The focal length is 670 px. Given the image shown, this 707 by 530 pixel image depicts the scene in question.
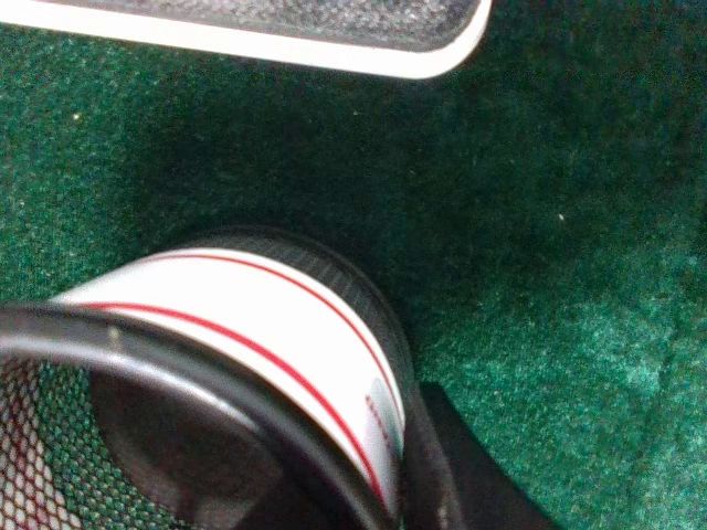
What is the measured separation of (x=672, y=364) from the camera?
17.0 cm

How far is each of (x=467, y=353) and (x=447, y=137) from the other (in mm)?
55

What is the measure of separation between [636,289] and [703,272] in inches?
0.63

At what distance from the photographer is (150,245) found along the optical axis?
0.570 feet

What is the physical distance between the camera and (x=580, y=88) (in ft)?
0.52

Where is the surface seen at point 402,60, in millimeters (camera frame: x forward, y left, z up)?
(146, -11, 44)

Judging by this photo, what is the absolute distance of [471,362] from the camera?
174 millimetres

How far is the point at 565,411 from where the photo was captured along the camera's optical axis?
0.571ft

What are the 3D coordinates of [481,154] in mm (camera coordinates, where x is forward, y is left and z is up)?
(164, -31, 26)

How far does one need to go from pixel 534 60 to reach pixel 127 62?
98 millimetres

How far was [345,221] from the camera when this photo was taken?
169 mm

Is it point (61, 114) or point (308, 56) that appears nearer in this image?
point (308, 56)

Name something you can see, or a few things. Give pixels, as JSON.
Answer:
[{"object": "cup", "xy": [255, 330]}]

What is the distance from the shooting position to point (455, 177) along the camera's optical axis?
0.17 meters

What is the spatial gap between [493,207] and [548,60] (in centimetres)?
3.6

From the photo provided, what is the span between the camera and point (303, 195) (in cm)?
16.9

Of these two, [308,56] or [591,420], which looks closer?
[308,56]
